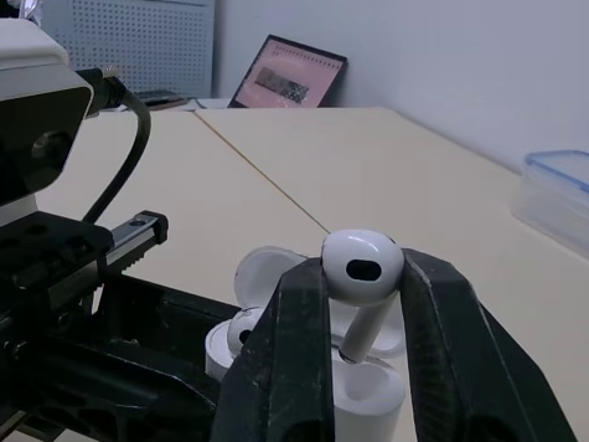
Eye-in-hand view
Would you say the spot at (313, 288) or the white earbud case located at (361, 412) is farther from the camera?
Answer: white earbud case located at (361, 412)
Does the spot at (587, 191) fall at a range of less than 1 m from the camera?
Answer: yes
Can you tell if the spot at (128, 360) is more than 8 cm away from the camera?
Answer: yes
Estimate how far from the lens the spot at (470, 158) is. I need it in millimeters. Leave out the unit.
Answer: 741
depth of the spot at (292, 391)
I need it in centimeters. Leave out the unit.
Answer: 6.2
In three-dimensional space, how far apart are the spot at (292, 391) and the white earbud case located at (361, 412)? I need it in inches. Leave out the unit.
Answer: 2.0
